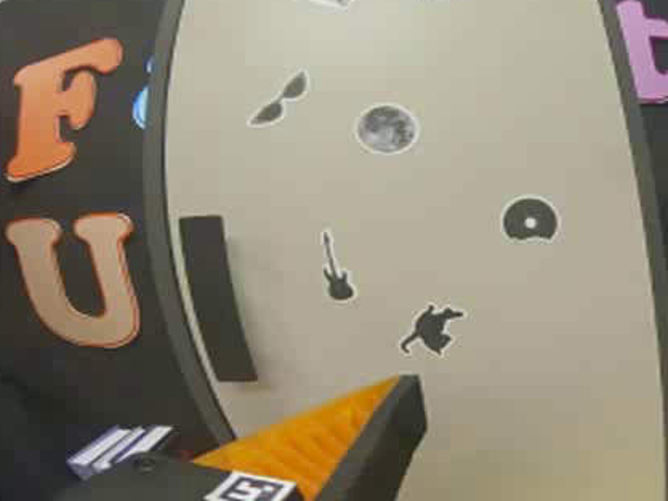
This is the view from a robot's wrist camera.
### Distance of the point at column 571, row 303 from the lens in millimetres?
372 mm.

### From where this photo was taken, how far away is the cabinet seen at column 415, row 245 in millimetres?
371 mm.

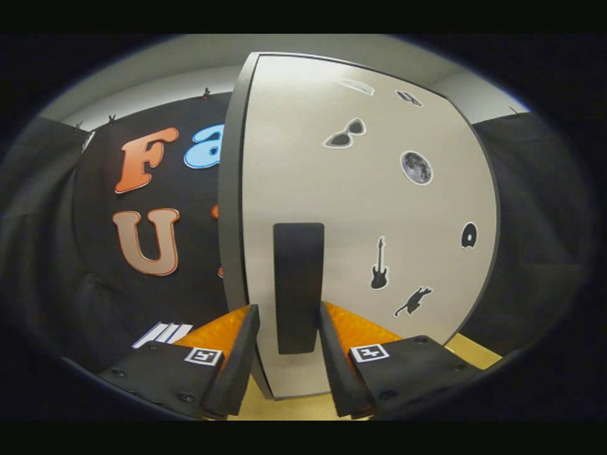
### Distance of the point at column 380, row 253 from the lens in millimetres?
171 mm.

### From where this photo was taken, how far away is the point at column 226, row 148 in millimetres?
136 mm.

